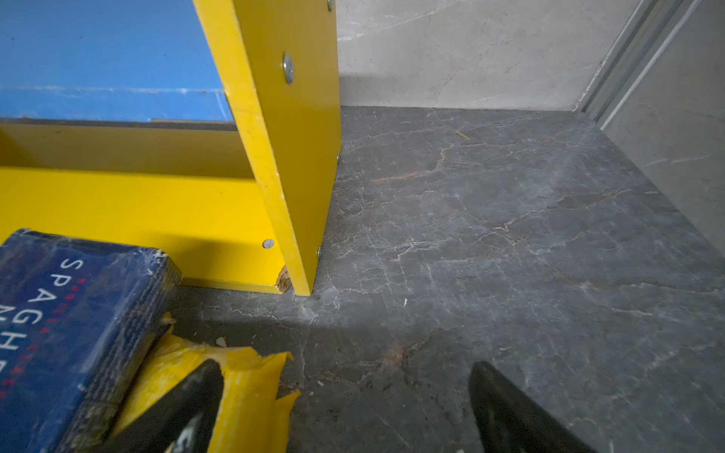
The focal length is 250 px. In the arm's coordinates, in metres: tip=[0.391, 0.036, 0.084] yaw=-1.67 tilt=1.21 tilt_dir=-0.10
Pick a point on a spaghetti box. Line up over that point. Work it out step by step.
Spaghetti box: pixel (78, 313)
Spot straight below the gripper: (347, 411)
Offset right in the image ≈ -0.127 m
Offset up in the image ≈ 0.029 m
Image right, in the arm's axes = (cos(yaw), sin(yaw)) = (cos(-1.67), sin(-1.67)) = (-0.099, -0.995)
Image up, in the arm's axes = (-sin(yaw), cos(yaw)) = (0.995, -0.099)
Move = offset right × image right + offset up × image up = -0.127 × (-0.099, -0.995) + 0.029 × (0.995, -0.099) = (0.041, 0.123) m
Goal = tip + move = (0.391, 0.036) + (0.041, 0.123) = (0.432, 0.159) m
Length of the move = √(0.041² + 0.123²) = 0.130 m
Lined up already (within 0.02 m)? 0.130 ≥ 0.02, so no
